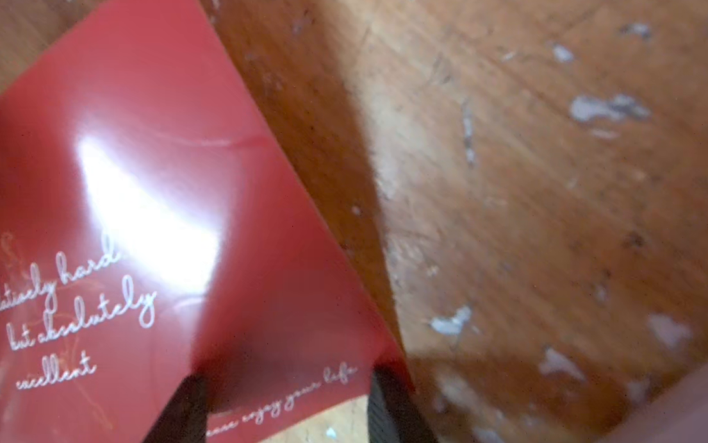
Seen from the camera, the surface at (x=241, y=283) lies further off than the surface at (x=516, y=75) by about 2.4 centimetres.
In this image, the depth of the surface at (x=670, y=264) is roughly 7.2 centimetres.
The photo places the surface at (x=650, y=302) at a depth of 7.5 centimetres.
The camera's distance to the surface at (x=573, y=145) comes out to 7.1 centimetres.
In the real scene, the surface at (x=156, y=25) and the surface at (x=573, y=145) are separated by 8.1 centimetres, point to point.
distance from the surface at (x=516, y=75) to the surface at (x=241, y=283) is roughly 6.5 centimetres
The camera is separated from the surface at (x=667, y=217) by 7.0 centimetres.
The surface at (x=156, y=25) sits 8.3 centimetres from the camera.
